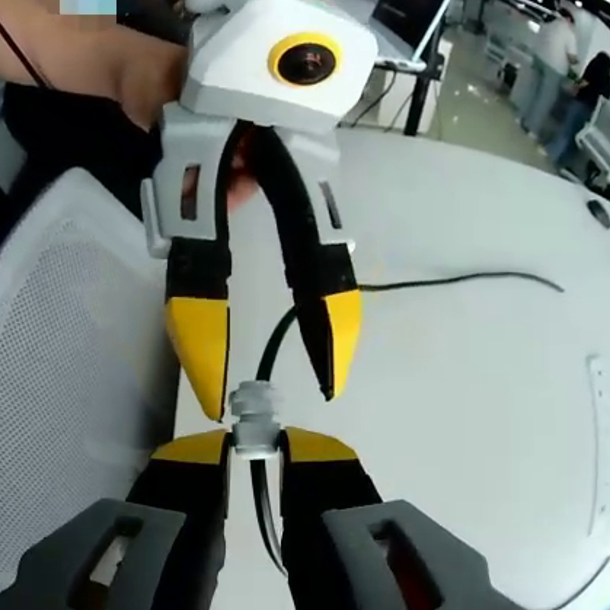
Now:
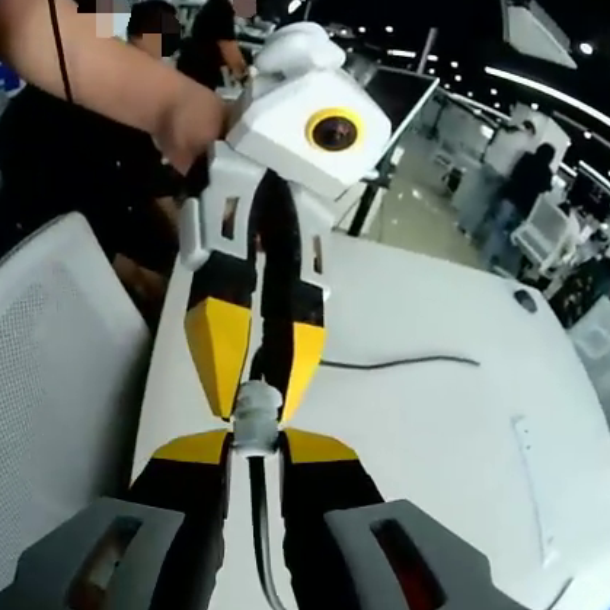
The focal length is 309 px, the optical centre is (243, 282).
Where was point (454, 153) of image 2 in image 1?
[506, 48]
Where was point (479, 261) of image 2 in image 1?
[547, 162]
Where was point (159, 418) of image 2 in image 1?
hidden
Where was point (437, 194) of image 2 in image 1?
[494, 90]
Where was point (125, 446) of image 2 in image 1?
[171, 397]
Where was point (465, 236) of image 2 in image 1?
[529, 135]
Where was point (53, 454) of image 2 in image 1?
[95, 418]
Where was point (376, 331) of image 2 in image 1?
[443, 244]
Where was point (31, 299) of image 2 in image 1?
[46, 268]
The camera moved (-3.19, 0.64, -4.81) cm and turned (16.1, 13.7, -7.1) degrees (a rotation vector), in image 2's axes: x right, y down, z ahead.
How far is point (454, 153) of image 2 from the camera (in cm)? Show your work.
In image 1: (506, 48)
Lens distortion: too large to triangulate
Depth by eye ≈ 334.6 cm
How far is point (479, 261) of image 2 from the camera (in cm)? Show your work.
In image 1: (547, 162)
Lens distortion: too large to triangulate
Depth by eye ≈ 249.1 cm
